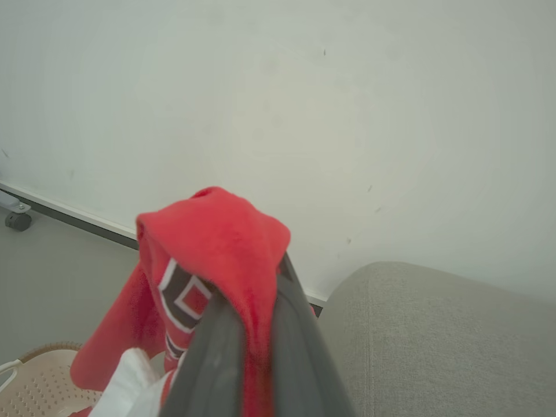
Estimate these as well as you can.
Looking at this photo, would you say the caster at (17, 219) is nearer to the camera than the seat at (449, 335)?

No.

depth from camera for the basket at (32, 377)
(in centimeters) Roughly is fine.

39 centimeters.

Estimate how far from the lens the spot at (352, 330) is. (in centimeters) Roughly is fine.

35 centimeters.

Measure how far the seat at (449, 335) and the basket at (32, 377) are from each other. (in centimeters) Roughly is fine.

59 centimeters.

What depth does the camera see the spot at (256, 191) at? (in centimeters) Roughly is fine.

61 centimeters.

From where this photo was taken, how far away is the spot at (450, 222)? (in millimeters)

523 millimeters.

